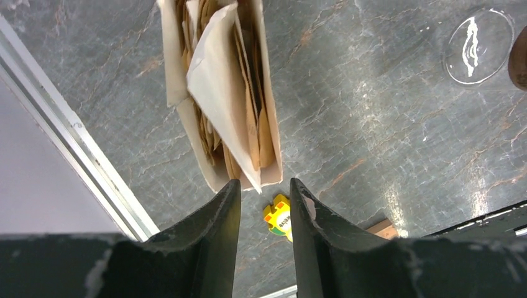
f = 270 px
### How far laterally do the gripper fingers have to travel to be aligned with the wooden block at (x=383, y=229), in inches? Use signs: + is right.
6.5

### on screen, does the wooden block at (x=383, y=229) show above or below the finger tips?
below

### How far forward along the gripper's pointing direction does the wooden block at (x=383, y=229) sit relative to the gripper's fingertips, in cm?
7.1

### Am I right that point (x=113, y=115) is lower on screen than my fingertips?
no

